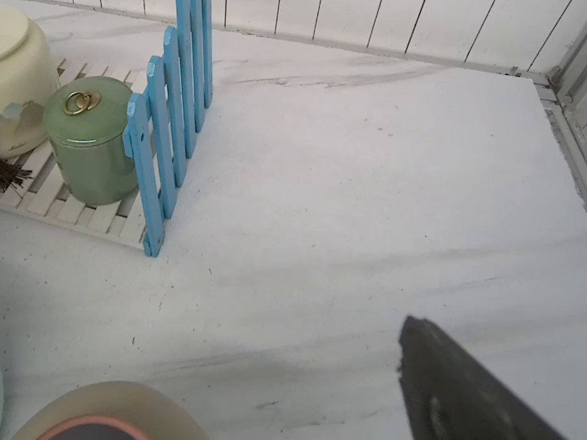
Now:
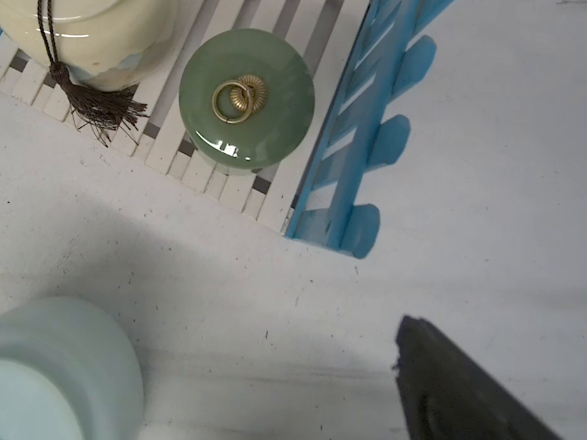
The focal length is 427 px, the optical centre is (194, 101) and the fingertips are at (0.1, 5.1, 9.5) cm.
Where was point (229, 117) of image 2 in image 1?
[74, 112]
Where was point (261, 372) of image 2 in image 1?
[127, 376]
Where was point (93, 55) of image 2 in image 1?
out of view
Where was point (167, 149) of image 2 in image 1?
[46, 198]
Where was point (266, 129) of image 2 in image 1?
[100, 117]
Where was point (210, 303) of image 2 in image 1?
[80, 322]
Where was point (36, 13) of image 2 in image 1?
out of view
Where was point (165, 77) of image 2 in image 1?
[47, 155]
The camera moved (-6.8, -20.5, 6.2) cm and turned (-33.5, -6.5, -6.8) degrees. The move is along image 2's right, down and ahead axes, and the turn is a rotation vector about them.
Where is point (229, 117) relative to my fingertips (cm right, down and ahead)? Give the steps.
Match in image 1: (74, 112)
Lens distortion: small
Corrected for the turn = (74, 112) rotated by (33.5, 6.5, 6.8) degrees = (125, -177)
Shift in y = -177 − 117 = -294 px
Pixels from centre = -177 − 101 = -278 px
Depth = (focal length × move down − pixels from centre × move ahead) / shift = (427 × (-20.5) − (-278) × 6.2) / (-294) = (-8753.5 − (-1723.6)) / (-294) = -7029.9 / (-294) = 23.9 cm
Right of the camera = (x − centre x) × depth / focal length = (229 − 194) × 23.9 / 427 = 2.0 cm
Down from the camera = (y − centre y) × depth / focal length = (117 − 101) × 23.9 / 427 = 0.9 cm
Offset = (right, down, depth) − fingertips = (2.0, 0.9, 23.9) − (0.1, 5.1, 9.5) = (1.9, -4.2, 14.4) cm
Between the fingers? no
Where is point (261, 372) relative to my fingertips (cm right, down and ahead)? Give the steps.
Match in image 1: (127, 376)
Lens distortion: small
Corrected for the turn = (127, 376) rotated by (33.5, 6.5, 6.8) degrees = (171, 89)
Shift in y = 89 − 372 = -283 px
Pixels from centre = 89 − 101 = -12 px
Depth = (focal length × move down − pixels from centre × move ahead) / shift = (427 × (-20.5) − (-12) × 6.2) / (-283) = (-8753.5 − (-74.4)) / (-283) = -8679.1 / (-283) = 30.7 cm
Right of the camera ≈ 4.8 cm
Down from the camera ≈ 18.2 cm
Offset = (right, down, depth) − fingertips = (4.8, 18.2, 30.7) − (0.1, 5.1, 9.5) = (4.7, 13.1, 21.2) cm
Between the fingers? no
